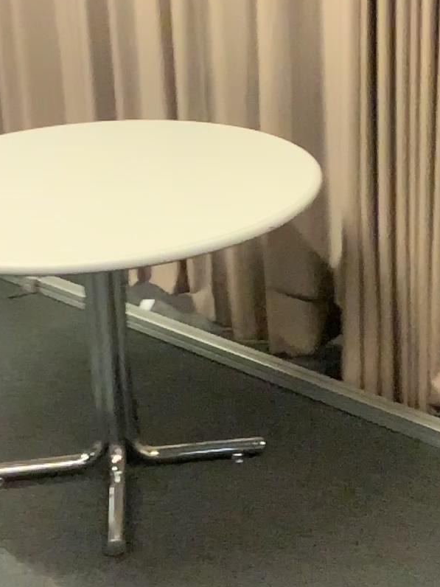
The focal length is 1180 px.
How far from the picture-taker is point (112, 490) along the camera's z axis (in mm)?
2546

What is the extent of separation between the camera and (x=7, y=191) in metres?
2.49

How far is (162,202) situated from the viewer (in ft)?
7.85

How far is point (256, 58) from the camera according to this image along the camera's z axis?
3.04 meters

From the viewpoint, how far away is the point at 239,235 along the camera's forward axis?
2261 mm

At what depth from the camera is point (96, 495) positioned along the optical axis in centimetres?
274

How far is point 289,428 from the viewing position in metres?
2.98

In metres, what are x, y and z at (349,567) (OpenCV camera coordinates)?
(0.27, 0.55, 2.47)

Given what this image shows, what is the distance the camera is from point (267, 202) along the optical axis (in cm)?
236

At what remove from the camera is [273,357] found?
332cm
